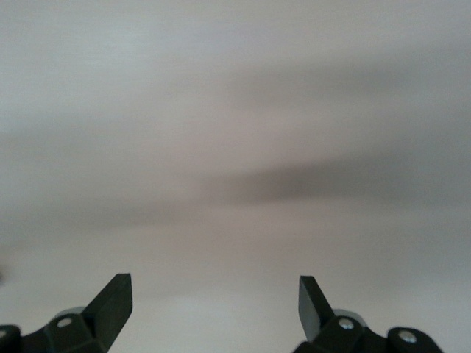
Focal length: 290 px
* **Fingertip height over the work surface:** 13.9 cm
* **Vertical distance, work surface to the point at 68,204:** 0.0 cm
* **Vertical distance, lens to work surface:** 26.4 cm
